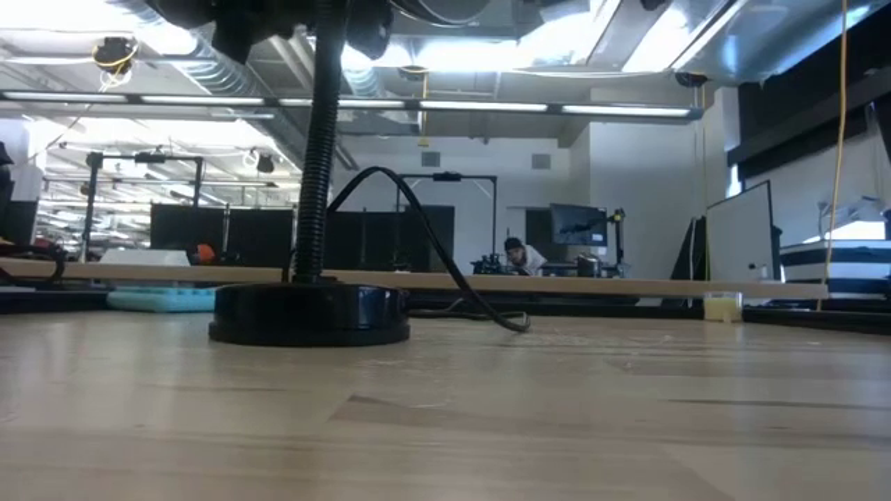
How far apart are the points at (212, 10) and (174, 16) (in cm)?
3.6
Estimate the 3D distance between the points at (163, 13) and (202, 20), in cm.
3.4
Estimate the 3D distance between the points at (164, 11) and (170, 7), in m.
0.017
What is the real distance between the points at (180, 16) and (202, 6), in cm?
2.3
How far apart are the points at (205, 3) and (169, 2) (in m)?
0.033
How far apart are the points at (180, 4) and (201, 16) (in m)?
0.027
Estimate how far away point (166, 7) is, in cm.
42.7
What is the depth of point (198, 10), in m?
0.440
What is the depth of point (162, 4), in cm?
42.6
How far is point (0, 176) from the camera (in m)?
0.411
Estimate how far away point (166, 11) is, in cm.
43.6
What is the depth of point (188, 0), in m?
0.421
